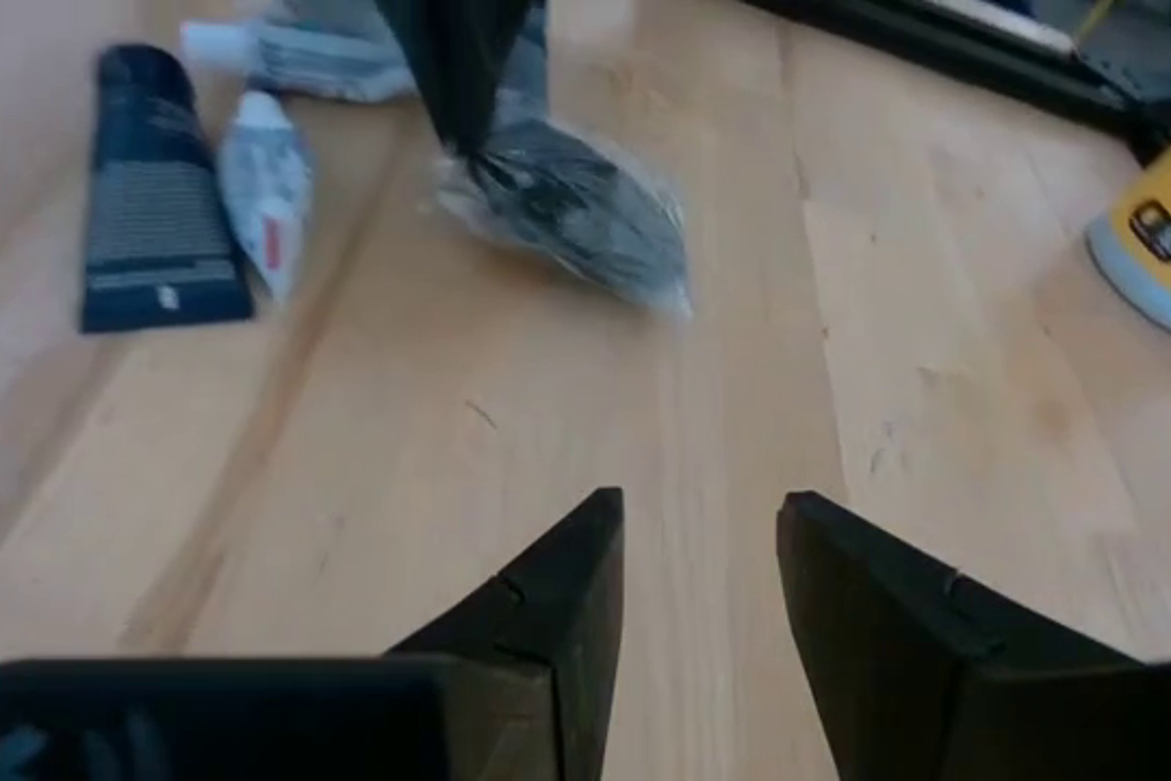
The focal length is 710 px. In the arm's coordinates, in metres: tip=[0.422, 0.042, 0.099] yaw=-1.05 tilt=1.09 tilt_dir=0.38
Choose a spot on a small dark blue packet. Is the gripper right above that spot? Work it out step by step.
Small dark blue packet: at (161, 272)
Spot straight below the gripper: (571, 714)
Offset right in the image ≈ -0.137 m
Offset up in the image ≈ 0.110 m
Image right, in the arm's axes = (cos(yaw), sin(yaw)) = (cos(-1.05), sin(-1.05)) = (0.498, -0.867)
Image up, in the arm's axes = (-sin(yaw), cos(yaw)) = (0.867, 0.498)
Move = offset right * image right + offset up * image up = -0.137 * (0.498, -0.867) + 0.110 * (0.867, 0.498) = (0.027, 0.174) m
Goal = tip + move = (0.422, 0.042) + (0.027, 0.174) = (0.449, 0.216) m
Distance to move = sqrt(0.027^2 + 0.174^2) = 0.176 m
Lined up (within 0.02 m)? 0.176 >= 0.02, so no
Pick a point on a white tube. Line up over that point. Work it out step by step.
White tube: at (296, 61)
Spot straight below the gripper: (571, 714)
Offset right in the image ≈ -0.130 m
Offset up in the image ≈ 0.223 m
Image right, in the arm's axes = (cos(yaw), sin(yaw)) = (cos(-1.05), sin(-1.05)) = (0.498, -0.867)
Image up, in the arm's axes = (-sin(yaw), cos(yaw)) = (0.867, 0.498)
Move = offset right * image right + offset up * image up = -0.130 * (0.498, -0.867) + 0.223 * (0.867, 0.498) = (0.129, 0.224) m
Goal = tip + move = (0.422, 0.042) + (0.129, 0.224) = (0.551, 0.266) m
Distance to move = sqrt(0.129^2 + 0.224^2) = 0.258 m
Already lined up (within 0.02 m)? 0.258 >= 0.02, so no
